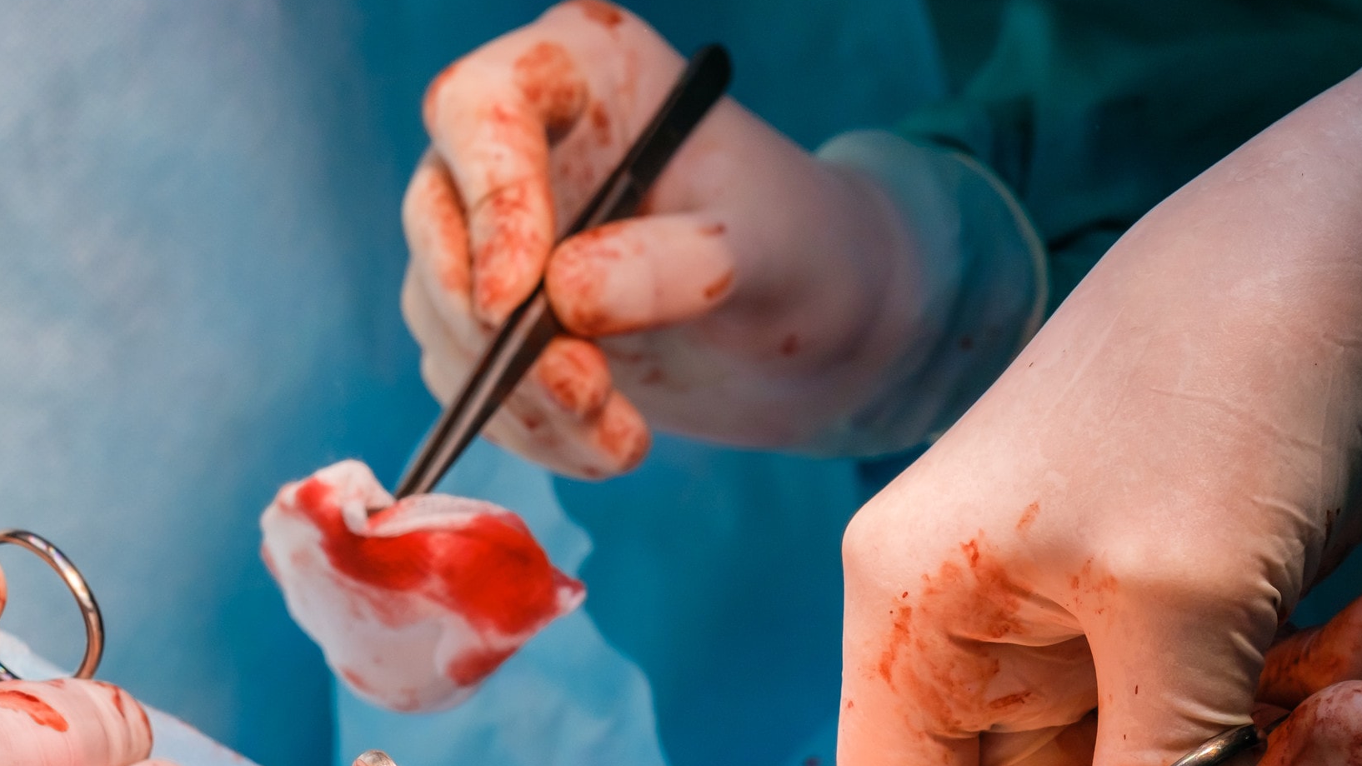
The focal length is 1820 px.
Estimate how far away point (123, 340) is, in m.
0.434
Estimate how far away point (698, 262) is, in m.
0.391
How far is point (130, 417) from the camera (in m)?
0.436
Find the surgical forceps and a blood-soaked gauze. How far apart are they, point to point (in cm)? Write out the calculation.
Surgical forceps: pixel (537, 308), depth ≈ 37.7 cm
Blood-soaked gauze: pixel (410, 583), depth ≈ 37.6 cm
Offset across the image ≈ 6.2 cm
Depth offset = 37.7 − 37.6 = 0.1 cm
Total distance = √(offset across the image² + depth offset²) = √(6.2² + 0.1²) = 6.2 cm
